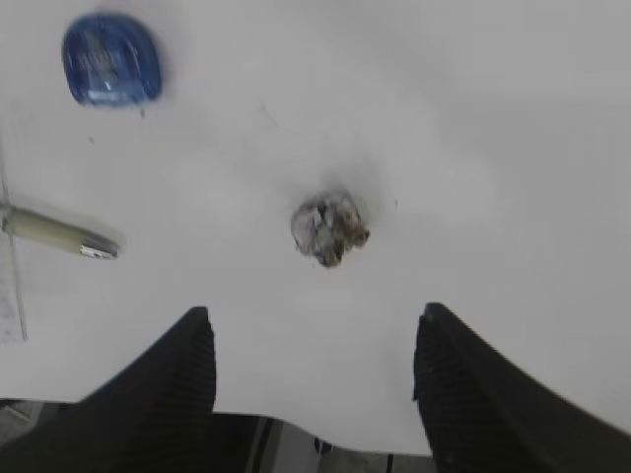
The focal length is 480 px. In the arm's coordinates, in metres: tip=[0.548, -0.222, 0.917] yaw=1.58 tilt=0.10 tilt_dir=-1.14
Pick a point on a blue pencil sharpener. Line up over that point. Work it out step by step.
Blue pencil sharpener: at (108, 51)
Going straight down, the gripper lands at: (330, 155)
Offset right in the picture: about -0.093 m
Offset up in the picture: about 0.047 m
Picture right, in the arm's axes = (cos(yaw), sin(yaw)) = (cos(1.58), sin(1.58)) = (-0.009, 1.000)
Picture up, in the arm's axes = (-sin(yaw), cos(yaw)) = (-1.000, -0.009)
Move = offset right * picture right + offset up * picture up = -0.093 * (-0.009, 1.000) + 0.047 * (-1.000, -0.009) = (-0.046, -0.093) m
New position = tip + move = (0.548, -0.222) + (-0.046, -0.093) = (0.502, -0.315) m
Length of the move = sqrt((-0.046)^2 + (-0.093)^2) = 0.104 m
Lined up before moving (within 0.02 m)? 0.104 >= 0.02, so no
